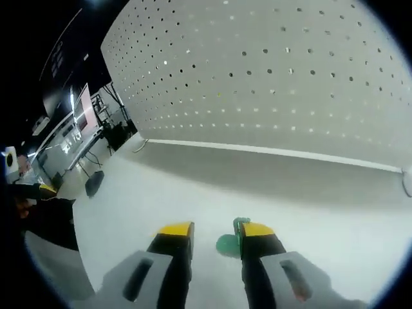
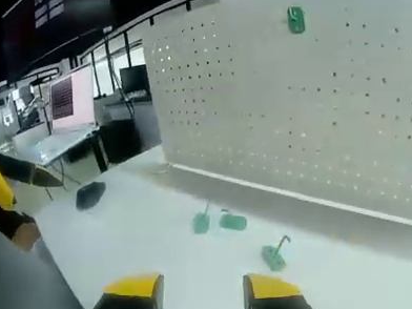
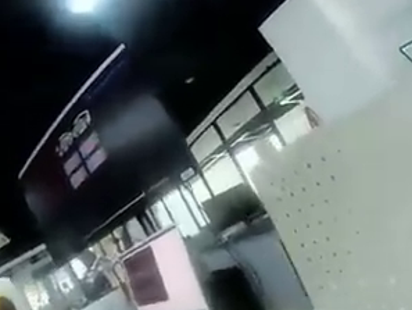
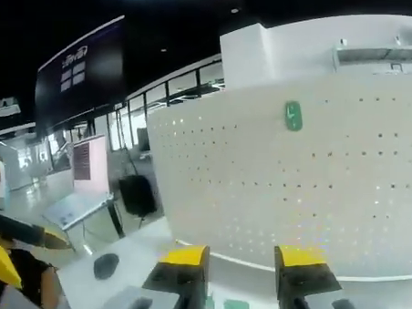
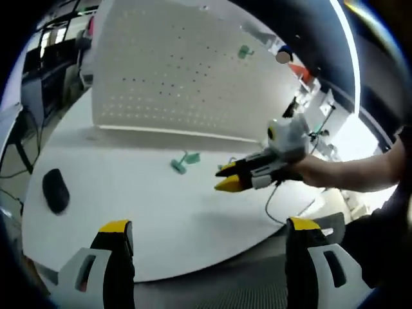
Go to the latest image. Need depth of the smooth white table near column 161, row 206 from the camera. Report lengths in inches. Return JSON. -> {"value_in": 9.6}
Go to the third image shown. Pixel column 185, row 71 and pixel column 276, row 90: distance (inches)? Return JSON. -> {"value_in": 50.3}
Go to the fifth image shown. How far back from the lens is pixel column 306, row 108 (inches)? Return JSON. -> {"value_in": 146.7}
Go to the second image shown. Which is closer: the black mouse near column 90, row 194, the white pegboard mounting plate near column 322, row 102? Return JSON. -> {"value": "white pegboard mounting plate"}
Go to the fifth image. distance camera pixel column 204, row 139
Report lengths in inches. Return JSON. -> {"value_in": 18.4}
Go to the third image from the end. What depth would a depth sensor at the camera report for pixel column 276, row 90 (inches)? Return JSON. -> {"value_in": 153.9}
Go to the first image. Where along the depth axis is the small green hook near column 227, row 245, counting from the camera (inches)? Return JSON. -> {"value_in": 4.8}
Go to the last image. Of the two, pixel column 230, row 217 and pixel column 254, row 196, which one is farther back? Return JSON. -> {"value": "pixel column 254, row 196"}
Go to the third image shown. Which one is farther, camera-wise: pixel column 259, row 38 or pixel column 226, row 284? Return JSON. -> {"value": "pixel column 259, row 38"}
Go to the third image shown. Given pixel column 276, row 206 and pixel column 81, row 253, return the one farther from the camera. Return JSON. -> {"value": "pixel column 81, row 253"}
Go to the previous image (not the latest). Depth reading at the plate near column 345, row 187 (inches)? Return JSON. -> {"value_in": 8.9}
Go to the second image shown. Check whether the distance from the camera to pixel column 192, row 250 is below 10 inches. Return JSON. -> {"value": false}
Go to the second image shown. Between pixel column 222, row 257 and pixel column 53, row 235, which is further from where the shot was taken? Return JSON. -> {"value": "pixel column 53, row 235"}
